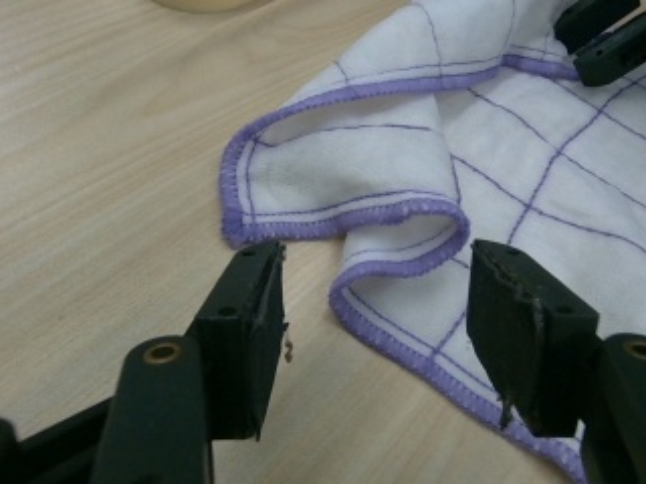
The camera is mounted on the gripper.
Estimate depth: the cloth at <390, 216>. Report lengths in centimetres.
14.5 centimetres
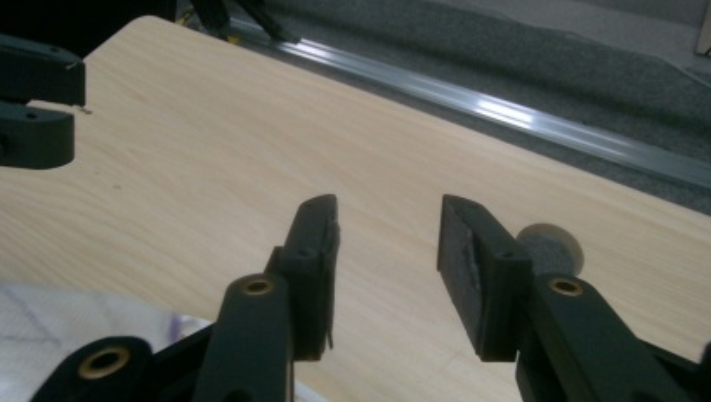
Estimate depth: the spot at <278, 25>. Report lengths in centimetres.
133.7 centimetres
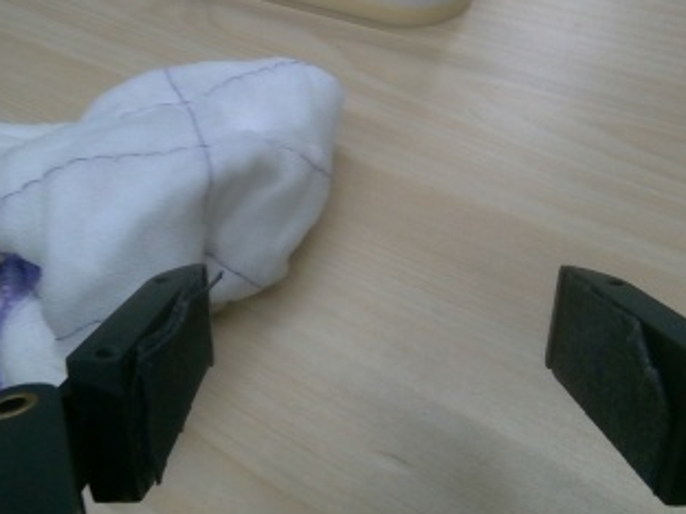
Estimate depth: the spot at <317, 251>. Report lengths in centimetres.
17.0 centimetres
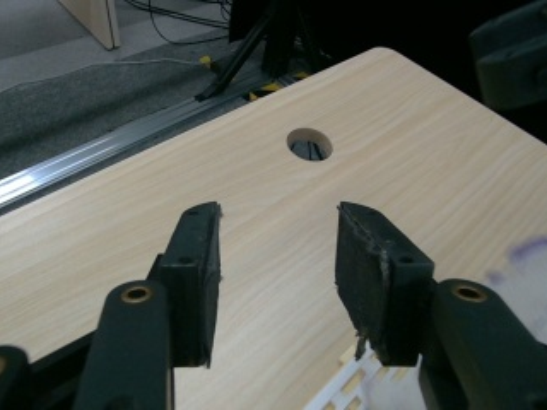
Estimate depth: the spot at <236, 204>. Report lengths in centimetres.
32.5 centimetres
